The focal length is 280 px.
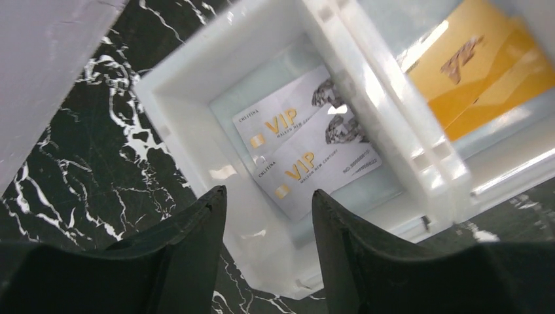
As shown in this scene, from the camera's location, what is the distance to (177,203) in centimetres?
26.0

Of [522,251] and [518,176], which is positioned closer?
[522,251]

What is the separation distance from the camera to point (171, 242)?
76 millimetres

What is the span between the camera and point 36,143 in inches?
11.36

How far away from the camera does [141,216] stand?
0.269 meters

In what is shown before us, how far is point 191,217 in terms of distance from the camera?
0.326 feet

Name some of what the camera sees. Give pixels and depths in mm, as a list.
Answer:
- orange card (485, 65): 189 mm

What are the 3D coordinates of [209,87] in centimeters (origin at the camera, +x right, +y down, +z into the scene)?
(-4.6, -5.3, 20.8)

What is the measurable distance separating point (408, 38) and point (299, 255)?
177mm

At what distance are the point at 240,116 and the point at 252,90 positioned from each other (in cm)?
2.3

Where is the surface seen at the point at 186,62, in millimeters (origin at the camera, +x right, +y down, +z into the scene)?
(-50, -56, 162)

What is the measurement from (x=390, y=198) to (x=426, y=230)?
1.84 inches

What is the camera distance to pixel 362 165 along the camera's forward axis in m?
0.216

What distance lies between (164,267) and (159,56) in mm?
233

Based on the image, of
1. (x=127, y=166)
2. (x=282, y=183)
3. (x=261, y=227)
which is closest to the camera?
(x=261, y=227)

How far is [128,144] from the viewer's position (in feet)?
0.870

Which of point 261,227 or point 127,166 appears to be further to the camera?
point 127,166

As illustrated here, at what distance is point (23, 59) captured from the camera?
0.222m
